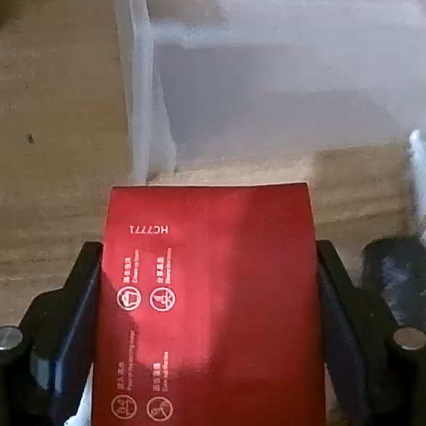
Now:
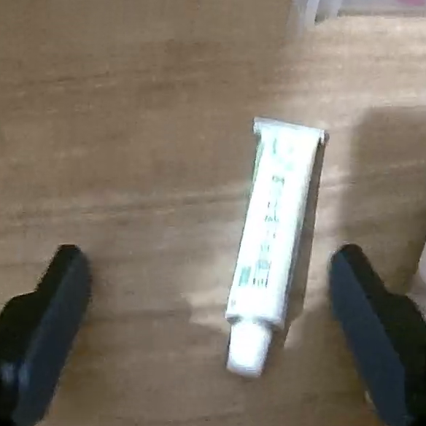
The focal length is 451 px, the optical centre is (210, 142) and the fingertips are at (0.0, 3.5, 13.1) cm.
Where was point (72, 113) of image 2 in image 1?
out of view
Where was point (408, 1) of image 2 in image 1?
[261, 146]
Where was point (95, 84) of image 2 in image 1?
out of view
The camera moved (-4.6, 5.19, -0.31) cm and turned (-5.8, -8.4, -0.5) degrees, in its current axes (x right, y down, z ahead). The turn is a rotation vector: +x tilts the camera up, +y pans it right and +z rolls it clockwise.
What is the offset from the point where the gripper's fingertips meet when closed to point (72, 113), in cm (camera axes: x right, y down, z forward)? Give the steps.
In image 1: out of view, so can't triangulate
Depth by eye ≈ 16.3 cm
Right of the camera ≈ -5.2 cm
Down from the camera ≈ -1.1 cm
Offset = (right, down, depth) - fingertips = (-5.2, -1.1, 16.3) - (0.0, 3.5, 13.1) = (-5.2, -4.6, 3.2) cm
Between the fingers? no
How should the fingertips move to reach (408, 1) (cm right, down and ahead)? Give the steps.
In image 1: (261, 146)
Lens distortion: too large to triangulate
Depth by eye ≈ 19.6 cm
Right of the camera ≈ 9.6 cm
Down from the camera ≈ -6.8 cm
Offset = (right, down, depth) - fingertips = (9.6, -6.8, 19.6) - (0.0, 3.5, 13.1) = (9.6, -10.3, 6.5) cm
Between the fingers? no
